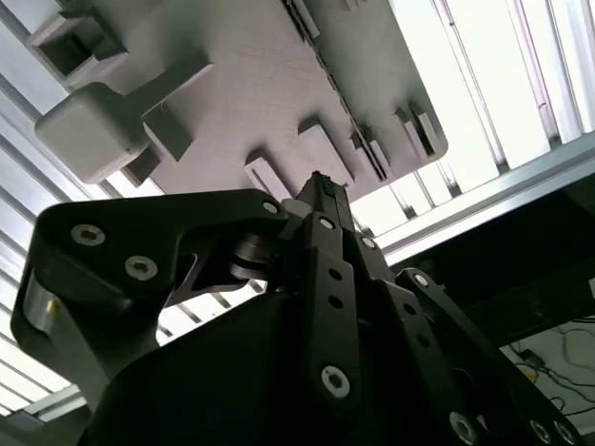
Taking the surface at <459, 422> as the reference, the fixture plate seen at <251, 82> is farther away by 18.9 centimetres.
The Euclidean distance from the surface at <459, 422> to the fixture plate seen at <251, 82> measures 23.7 centimetres.
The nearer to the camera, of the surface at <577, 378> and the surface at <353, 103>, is the surface at <353, 103>.
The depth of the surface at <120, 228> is 8.0 centimetres.
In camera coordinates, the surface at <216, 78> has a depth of 25.4 centimetres.
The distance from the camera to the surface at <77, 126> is 13.1 centimetres.
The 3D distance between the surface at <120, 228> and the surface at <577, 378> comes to 221.0 centimetres.
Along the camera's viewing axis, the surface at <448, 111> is 26.9 centimetres out.
